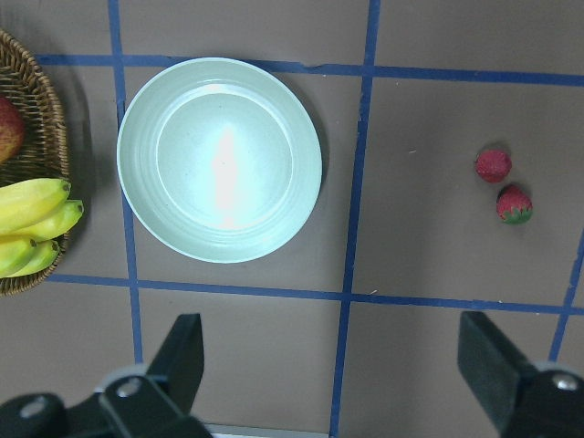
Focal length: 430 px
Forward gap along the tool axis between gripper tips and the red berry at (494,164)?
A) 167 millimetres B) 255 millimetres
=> B
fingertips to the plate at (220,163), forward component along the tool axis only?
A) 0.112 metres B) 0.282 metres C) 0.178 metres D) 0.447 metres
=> B
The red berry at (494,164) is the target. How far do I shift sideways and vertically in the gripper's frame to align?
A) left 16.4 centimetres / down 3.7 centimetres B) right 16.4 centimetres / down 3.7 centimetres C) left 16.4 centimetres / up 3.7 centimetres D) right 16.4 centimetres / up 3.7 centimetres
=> D
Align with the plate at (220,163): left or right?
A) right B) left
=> B
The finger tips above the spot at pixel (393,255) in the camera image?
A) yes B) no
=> B
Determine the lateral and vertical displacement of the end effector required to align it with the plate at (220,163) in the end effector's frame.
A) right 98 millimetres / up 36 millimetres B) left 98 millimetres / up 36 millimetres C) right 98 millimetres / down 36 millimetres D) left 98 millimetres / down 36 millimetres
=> B
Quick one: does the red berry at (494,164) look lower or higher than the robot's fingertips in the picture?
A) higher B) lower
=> A
